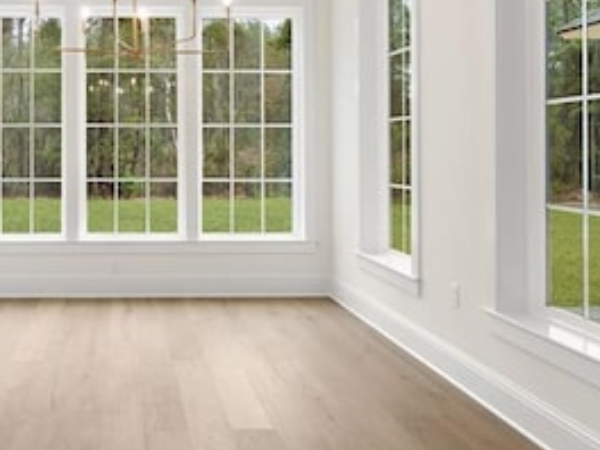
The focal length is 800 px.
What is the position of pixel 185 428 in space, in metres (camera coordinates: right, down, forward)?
(-0.46, 0.79, 3.17)

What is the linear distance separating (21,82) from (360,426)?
3911 mm

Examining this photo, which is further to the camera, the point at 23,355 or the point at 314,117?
the point at 314,117

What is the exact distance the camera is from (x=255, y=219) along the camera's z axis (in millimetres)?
6322

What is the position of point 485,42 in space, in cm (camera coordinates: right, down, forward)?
(79, -81, 368)

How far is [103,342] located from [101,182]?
1.81 m

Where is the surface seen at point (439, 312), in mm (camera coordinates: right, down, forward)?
(676, 432, 4310)

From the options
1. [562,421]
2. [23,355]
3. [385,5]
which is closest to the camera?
[562,421]

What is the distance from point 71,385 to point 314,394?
1.12m

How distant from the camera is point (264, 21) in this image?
6.24m

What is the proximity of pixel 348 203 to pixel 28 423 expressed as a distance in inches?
127

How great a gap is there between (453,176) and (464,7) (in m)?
0.80

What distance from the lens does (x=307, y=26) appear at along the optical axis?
618cm

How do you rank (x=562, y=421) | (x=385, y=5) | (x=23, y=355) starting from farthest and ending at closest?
(x=385, y=5) → (x=23, y=355) → (x=562, y=421)

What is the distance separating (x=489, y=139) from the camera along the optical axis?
12.0 ft

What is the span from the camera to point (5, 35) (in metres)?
5.79

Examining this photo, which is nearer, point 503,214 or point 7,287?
point 503,214

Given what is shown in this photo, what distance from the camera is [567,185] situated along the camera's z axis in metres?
3.45

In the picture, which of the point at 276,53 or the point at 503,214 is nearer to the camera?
the point at 503,214

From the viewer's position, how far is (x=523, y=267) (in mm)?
3671

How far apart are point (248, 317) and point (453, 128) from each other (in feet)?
6.88

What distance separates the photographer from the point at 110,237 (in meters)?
6.03

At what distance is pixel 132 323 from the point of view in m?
5.10
